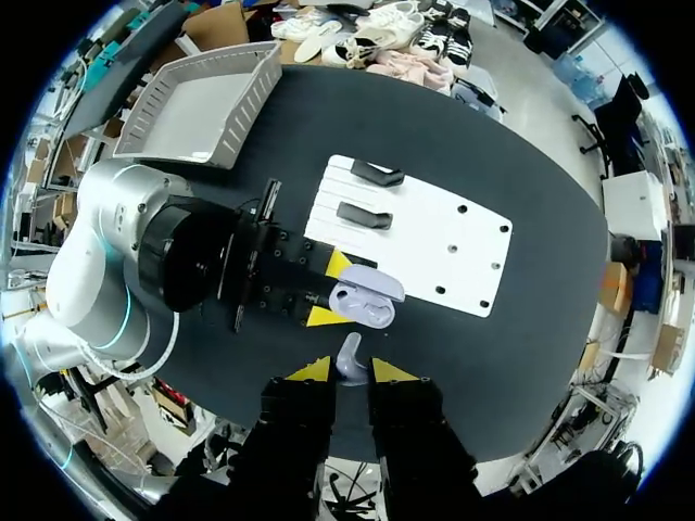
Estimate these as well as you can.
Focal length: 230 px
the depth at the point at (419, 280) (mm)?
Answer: ~306 millimeters
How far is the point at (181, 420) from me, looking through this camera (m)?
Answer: ~1.050 meters
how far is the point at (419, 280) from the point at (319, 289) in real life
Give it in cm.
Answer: ~13.8 centimeters
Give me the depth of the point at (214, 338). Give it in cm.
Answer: ~32.6 centimeters
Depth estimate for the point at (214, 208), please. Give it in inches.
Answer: ~5.7 inches
